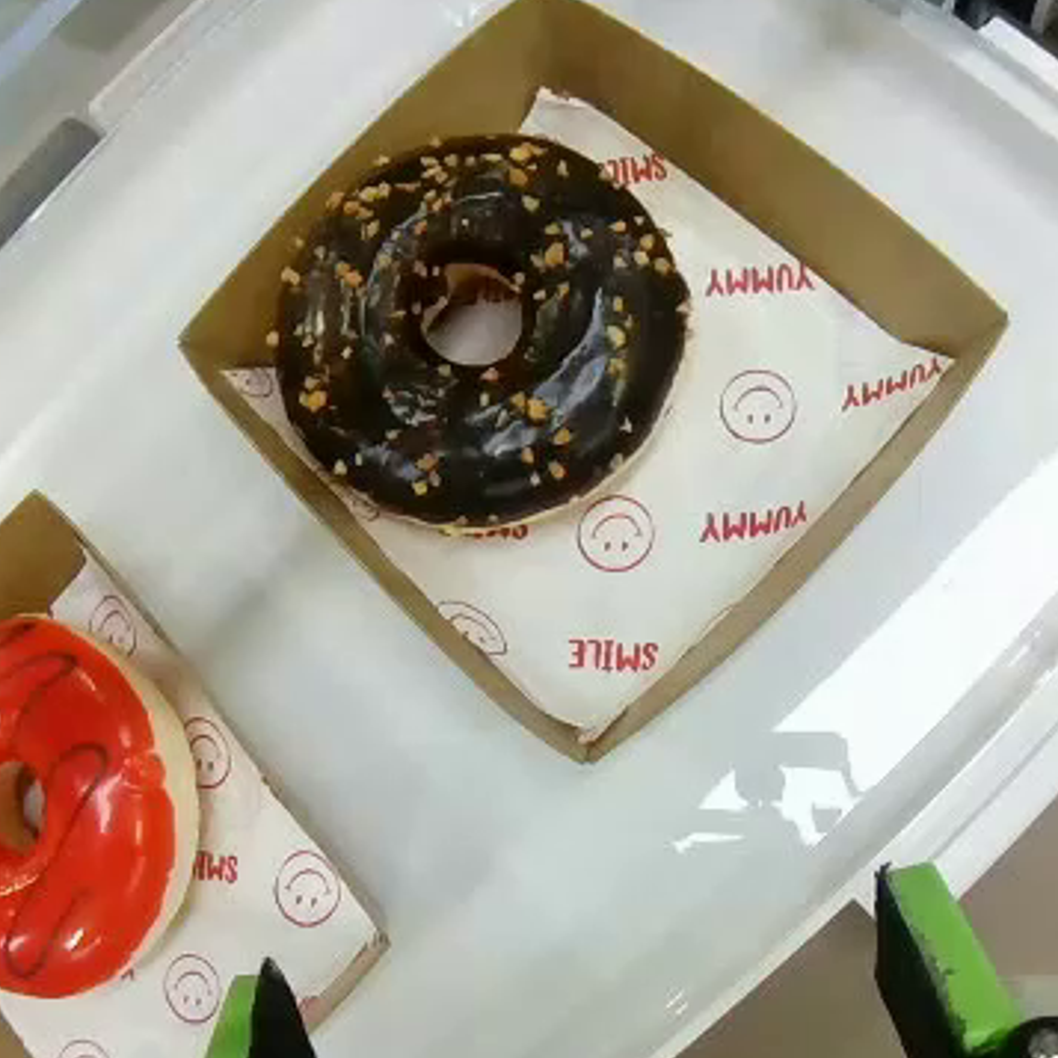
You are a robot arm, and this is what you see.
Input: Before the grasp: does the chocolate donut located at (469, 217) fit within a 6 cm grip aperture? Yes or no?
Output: No
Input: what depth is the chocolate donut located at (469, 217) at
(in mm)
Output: Close to 238 mm.
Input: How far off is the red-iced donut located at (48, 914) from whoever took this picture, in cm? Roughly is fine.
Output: 23 cm, roughly.
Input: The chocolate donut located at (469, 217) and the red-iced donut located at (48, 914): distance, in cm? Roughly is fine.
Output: Estimated: 19 cm.
